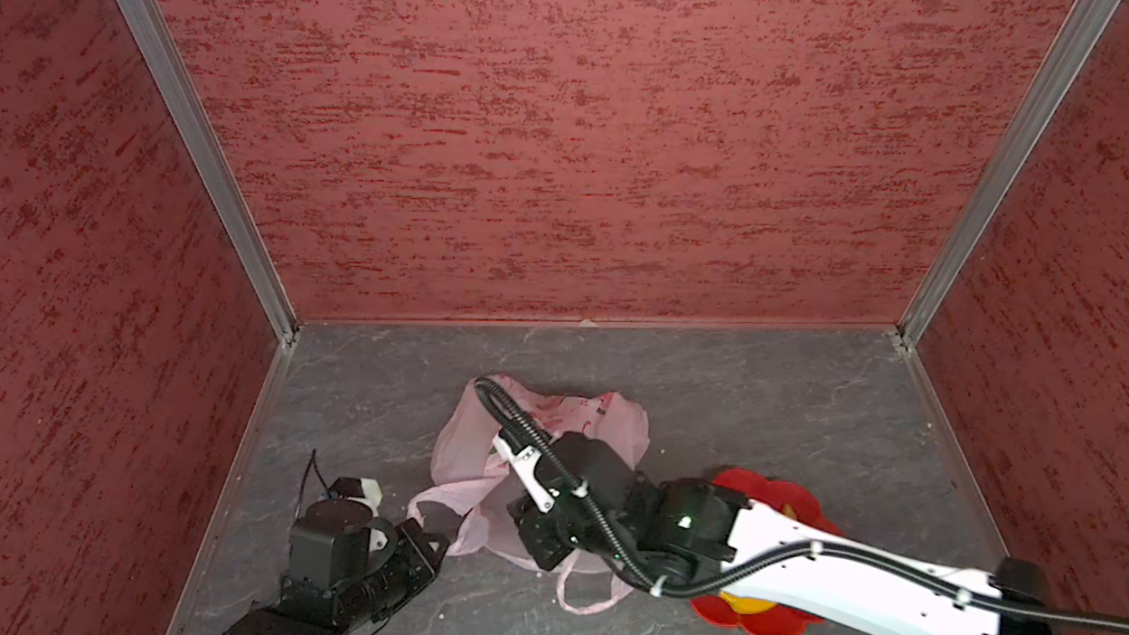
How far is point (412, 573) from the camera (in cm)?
66.8
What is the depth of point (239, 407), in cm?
112.6
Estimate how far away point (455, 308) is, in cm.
125.5
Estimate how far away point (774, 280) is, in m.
1.193
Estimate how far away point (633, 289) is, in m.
1.206
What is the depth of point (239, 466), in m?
1.101
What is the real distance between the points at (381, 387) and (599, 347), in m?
0.397
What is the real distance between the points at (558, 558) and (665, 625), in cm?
31.2
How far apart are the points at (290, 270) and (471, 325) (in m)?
0.335
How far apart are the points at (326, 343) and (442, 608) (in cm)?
56.8
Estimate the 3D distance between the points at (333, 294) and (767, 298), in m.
0.810
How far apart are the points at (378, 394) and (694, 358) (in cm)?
56.9
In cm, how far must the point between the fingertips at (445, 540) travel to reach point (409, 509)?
6.2
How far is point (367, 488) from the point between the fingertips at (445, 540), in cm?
11.5
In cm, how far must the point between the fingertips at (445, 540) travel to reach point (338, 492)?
14.0
